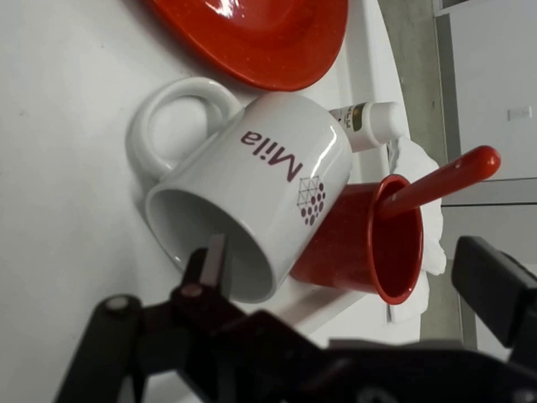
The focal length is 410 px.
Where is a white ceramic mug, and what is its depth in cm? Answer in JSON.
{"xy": [254, 188], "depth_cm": 18.4}
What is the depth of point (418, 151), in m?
0.49
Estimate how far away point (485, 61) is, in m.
2.76
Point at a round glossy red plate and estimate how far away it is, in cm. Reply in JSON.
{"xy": [271, 40], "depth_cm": 30.6}
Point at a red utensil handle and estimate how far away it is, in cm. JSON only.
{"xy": [475, 165], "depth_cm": 19.6}
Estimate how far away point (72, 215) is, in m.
0.20
